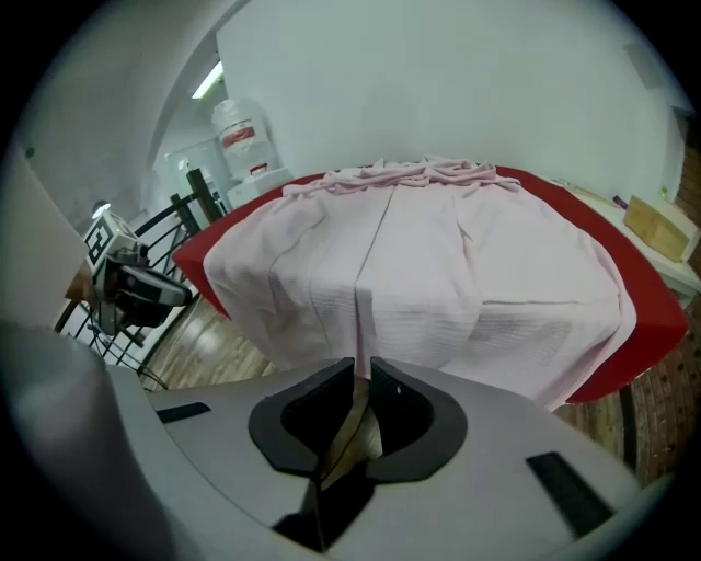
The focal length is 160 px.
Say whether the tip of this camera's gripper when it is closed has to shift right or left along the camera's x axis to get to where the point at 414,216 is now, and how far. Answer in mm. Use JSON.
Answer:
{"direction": "right", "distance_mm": 73}

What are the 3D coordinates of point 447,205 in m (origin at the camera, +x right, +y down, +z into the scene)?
(0.115, -0.094, 0.188)

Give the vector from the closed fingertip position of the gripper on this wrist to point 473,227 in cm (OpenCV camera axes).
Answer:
(12.3, -10.4, 3.6)

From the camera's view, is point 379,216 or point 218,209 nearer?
point 379,216

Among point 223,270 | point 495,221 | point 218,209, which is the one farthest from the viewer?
point 218,209

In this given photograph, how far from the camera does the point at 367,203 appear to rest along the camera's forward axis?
246 millimetres

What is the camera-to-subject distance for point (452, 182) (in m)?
0.26

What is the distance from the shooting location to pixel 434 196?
0.722 feet

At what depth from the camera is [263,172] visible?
73.3cm

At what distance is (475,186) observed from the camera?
0.23 m

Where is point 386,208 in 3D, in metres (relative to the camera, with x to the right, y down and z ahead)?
(0.038, -0.095, 0.214)

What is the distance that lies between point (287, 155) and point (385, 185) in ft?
2.82

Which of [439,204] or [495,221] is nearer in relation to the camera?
[495,221]

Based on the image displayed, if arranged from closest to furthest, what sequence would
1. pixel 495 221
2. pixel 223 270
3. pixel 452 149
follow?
pixel 495 221
pixel 223 270
pixel 452 149

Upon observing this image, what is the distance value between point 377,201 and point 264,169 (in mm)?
865

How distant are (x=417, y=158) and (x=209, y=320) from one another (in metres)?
1.94

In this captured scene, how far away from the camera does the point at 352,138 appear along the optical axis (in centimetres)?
65.3

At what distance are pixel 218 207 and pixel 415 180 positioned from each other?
2.34 meters

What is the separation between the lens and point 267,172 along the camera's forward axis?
2.420 ft

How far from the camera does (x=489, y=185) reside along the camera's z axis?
0.763 ft

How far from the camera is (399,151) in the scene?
633 mm

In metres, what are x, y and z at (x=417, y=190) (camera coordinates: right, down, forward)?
(0.104, -0.154, 0.259)

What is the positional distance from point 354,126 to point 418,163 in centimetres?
37.7

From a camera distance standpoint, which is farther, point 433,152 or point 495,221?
point 433,152

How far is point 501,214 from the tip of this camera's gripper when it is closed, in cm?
22.1

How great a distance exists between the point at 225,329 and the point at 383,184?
1.48m
